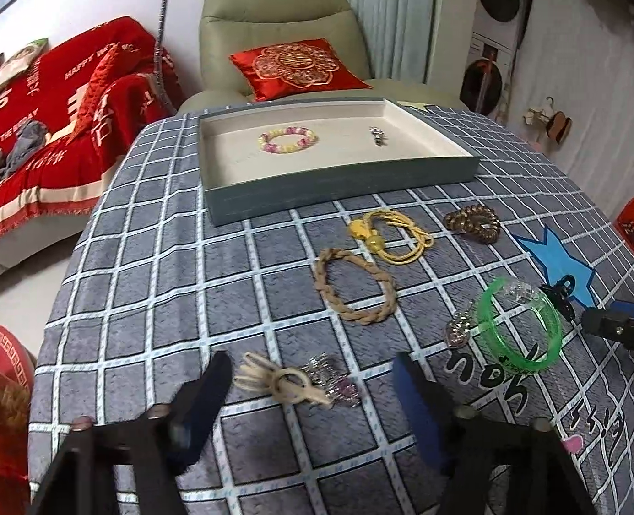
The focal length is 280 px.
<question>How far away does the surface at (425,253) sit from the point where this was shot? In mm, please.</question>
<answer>Approximately 205 mm.</answer>
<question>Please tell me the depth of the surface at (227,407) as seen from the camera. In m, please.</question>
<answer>Close to 0.126 m.</answer>
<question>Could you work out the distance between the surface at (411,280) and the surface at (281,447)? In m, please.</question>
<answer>Roughly 0.134 m.</answer>
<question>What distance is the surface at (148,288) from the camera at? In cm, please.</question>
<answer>Around 17.6 cm.</answer>
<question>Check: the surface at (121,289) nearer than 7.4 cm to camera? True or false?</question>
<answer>False</answer>
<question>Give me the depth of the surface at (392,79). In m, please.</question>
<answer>Roughly 0.982 m from the viewpoint.</answer>
